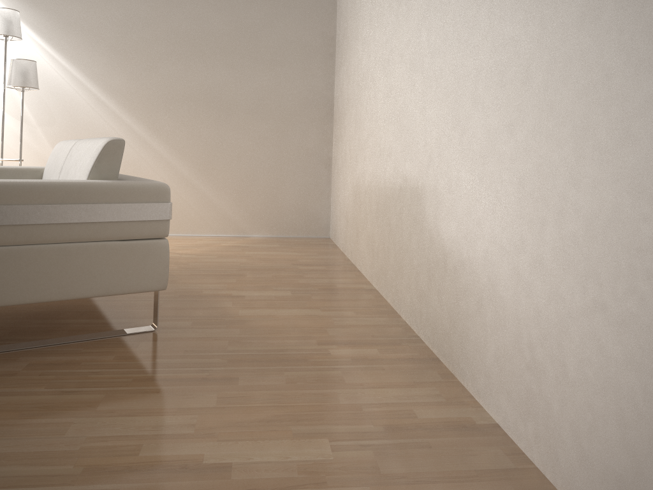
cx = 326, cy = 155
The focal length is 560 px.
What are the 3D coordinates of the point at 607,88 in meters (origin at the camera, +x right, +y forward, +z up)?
(0.53, 1.05, 0.13)

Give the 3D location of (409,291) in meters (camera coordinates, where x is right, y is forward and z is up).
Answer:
(0.35, 2.33, -0.57)

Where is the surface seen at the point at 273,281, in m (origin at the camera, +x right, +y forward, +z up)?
(-0.29, 3.07, -0.69)

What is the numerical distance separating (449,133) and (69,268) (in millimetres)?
1349

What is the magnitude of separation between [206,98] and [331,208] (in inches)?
55.2

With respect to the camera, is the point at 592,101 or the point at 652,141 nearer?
the point at 652,141

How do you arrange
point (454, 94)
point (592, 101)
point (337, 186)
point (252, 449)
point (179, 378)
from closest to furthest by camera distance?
point (592, 101) → point (252, 449) → point (179, 378) → point (454, 94) → point (337, 186)

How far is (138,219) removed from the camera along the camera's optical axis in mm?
1963

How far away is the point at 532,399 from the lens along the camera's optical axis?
130 cm

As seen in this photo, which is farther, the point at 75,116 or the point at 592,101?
the point at 75,116

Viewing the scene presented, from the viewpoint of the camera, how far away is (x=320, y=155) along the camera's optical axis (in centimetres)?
479

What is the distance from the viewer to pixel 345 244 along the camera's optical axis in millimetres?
3964

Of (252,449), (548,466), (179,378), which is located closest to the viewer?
(548,466)

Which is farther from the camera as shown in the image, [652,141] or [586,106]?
[586,106]

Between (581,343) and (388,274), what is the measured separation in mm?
1625

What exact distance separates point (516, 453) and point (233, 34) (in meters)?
3.99

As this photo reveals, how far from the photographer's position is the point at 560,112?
1211 mm

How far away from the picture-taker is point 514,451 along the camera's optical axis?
4.36 feet

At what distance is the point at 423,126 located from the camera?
220 cm

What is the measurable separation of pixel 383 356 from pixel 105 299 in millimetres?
1372

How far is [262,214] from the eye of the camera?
15.5 feet

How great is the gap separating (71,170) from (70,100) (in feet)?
8.01

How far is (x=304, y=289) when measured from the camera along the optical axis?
9.46 feet
